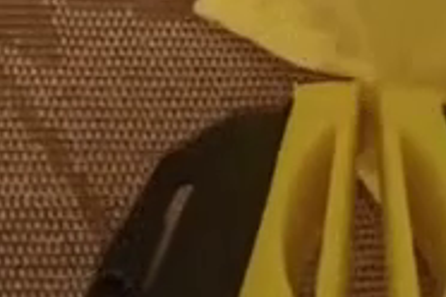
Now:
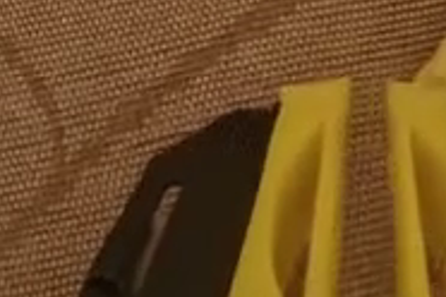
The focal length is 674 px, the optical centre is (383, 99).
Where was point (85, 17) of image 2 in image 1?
[153, 128]
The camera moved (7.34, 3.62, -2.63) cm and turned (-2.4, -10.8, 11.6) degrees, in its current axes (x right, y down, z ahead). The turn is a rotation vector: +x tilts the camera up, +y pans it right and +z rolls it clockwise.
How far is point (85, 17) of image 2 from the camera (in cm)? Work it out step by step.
Match in image 1: (153, 128)
Lens distortion: too large to triangulate
Estimated depth: about 21.1 cm
